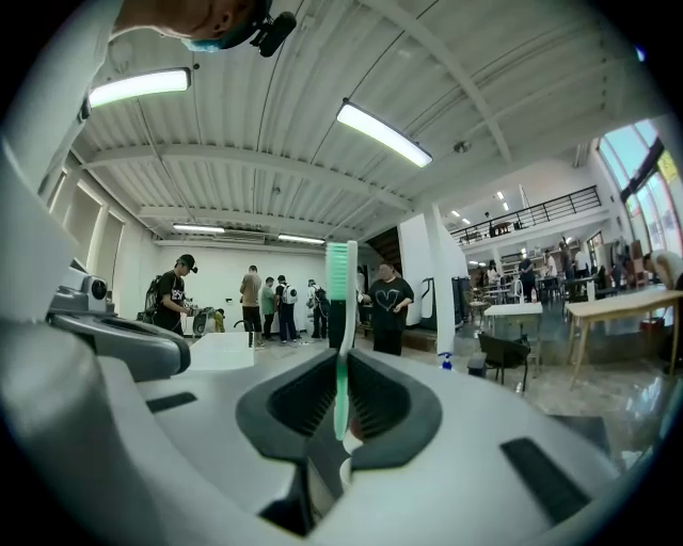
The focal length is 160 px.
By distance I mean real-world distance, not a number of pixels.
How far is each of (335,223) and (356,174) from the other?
159.0cm

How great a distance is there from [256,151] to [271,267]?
310.7cm

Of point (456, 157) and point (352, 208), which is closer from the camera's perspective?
point (456, 157)

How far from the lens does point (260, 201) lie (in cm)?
251.2

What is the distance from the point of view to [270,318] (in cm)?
365.4

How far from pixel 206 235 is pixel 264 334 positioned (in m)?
2.94

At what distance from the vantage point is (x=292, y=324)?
366.6 centimetres

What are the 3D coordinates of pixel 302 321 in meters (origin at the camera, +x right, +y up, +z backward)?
(-1.100, -1.415, -4.304)

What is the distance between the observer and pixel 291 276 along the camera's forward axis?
4.36m

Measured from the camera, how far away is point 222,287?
3612mm

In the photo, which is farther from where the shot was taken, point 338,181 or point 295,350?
point 295,350

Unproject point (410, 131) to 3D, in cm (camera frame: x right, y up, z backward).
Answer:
(73.0, 149.2, -132.8)

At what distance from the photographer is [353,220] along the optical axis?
11.325ft

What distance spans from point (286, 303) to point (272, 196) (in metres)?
2.31

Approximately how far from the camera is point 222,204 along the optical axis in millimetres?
2401

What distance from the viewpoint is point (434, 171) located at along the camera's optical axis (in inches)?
74.67

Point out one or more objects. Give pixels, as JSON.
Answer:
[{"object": "green toothbrush", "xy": [337, 275]}]

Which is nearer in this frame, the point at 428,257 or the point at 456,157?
the point at 456,157
